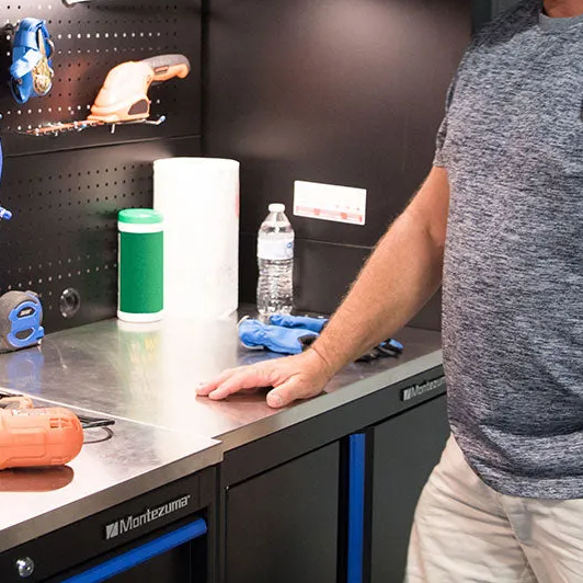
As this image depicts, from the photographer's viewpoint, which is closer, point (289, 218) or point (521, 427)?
point (521, 427)

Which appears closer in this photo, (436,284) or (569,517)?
(569,517)

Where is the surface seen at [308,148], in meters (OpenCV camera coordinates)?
(0.03, -0.29, 2.91)

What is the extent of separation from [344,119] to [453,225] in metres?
0.69

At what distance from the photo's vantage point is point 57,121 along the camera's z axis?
2693mm

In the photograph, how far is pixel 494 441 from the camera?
83.7 inches

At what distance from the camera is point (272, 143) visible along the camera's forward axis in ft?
9.72

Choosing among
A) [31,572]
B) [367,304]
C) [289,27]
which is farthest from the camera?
[289,27]

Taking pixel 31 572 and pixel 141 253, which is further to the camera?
pixel 141 253

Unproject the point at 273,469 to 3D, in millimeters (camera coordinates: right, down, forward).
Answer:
(-29, 277, 2270)

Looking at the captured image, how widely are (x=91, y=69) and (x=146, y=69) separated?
107 mm

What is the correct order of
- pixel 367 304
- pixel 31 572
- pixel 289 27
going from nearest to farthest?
pixel 31 572 < pixel 367 304 < pixel 289 27

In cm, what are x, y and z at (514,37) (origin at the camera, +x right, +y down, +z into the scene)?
(34, -38, 217)

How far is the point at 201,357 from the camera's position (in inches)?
102

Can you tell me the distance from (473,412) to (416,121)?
77cm

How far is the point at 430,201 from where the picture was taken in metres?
2.41

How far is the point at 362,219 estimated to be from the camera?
2855mm

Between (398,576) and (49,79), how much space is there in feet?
3.61

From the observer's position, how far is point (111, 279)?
288 centimetres

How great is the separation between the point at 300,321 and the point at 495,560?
642mm

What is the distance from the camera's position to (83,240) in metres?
2.80

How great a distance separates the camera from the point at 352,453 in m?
2.47

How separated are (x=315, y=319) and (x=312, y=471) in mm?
441
